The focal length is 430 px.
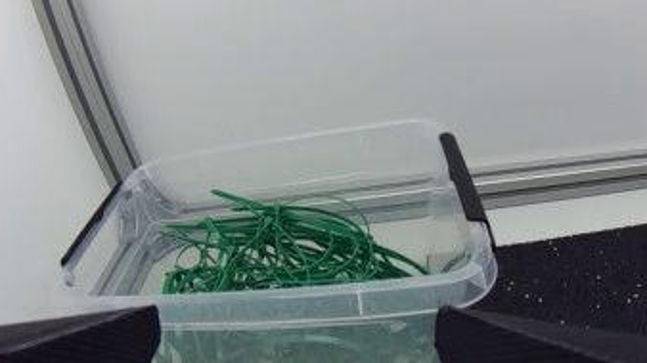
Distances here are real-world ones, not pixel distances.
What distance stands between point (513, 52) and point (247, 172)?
330 millimetres

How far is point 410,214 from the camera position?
52.5 centimetres

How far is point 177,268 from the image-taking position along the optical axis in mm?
361

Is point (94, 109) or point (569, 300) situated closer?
point (569, 300)

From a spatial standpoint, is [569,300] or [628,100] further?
[628,100]

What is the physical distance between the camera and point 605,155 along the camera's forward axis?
495 mm

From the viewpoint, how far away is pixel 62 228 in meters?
0.425

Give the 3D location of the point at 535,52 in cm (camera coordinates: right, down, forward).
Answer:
(24.8, -15.3, 45.1)

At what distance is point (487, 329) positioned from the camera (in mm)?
79

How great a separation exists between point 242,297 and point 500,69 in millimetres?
401

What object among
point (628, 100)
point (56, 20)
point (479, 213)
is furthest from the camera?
point (628, 100)

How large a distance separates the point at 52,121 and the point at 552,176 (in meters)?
0.597

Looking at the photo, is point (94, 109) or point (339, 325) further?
point (94, 109)

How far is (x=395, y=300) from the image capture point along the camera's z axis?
205 mm

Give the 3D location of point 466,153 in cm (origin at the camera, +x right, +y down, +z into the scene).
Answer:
(18.1, -3.6, 52.9)

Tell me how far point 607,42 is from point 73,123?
0.660 m

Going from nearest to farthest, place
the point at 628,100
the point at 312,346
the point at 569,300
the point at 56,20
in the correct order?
1. the point at 312,346
2. the point at 569,300
3. the point at 56,20
4. the point at 628,100

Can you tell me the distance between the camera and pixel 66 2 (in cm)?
40.7

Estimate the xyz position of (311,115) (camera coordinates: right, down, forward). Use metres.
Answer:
(-0.014, -0.079, 0.518)

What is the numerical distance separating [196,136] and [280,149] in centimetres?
21.0

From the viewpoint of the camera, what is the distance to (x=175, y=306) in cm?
22.9

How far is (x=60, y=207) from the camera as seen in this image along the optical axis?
0.425 metres

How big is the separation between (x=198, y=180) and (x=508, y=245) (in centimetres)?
32.6
